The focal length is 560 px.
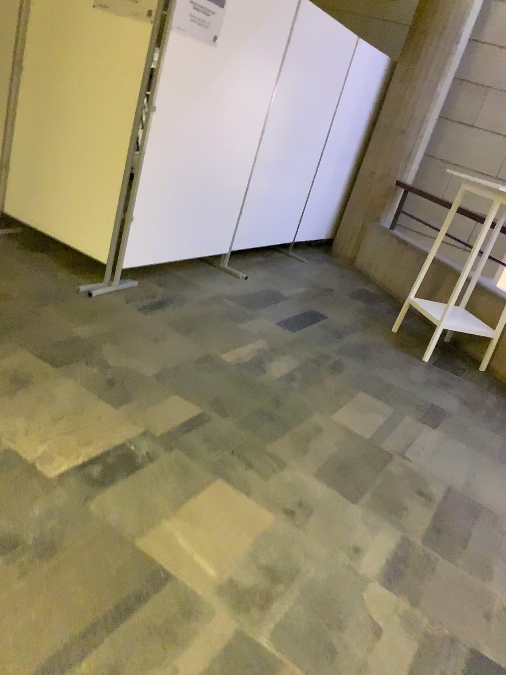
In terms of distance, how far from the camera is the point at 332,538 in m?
1.90

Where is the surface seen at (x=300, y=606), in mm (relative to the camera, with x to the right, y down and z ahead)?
(138, 790, 1601)

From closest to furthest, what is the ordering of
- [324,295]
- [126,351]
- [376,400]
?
[126,351] → [376,400] → [324,295]

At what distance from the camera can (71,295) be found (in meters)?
3.11

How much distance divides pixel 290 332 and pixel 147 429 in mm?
1579

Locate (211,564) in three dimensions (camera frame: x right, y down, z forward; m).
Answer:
(-0.12, 0.69, 1.65)

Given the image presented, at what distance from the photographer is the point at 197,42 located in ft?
10.0

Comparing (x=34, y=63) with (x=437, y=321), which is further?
(x=437, y=321)

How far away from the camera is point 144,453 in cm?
203

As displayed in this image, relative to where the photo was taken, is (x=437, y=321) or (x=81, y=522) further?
(x=437, y=321)

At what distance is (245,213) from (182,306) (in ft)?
4.13

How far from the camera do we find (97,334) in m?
2.77

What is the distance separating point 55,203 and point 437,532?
9.16 feet

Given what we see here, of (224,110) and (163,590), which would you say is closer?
(163,590)

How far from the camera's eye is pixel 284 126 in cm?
430

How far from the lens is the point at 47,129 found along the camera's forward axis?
3340mm

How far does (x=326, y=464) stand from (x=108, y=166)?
206cm

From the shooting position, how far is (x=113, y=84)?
9.99 ft

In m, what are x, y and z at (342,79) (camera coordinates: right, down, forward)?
(0.77, -2.15, 4.79)

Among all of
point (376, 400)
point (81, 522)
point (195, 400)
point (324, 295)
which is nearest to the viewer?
point (81, 522)

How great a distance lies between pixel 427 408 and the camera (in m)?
3.10

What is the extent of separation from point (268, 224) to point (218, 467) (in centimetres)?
305

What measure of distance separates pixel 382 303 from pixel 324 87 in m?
1.85
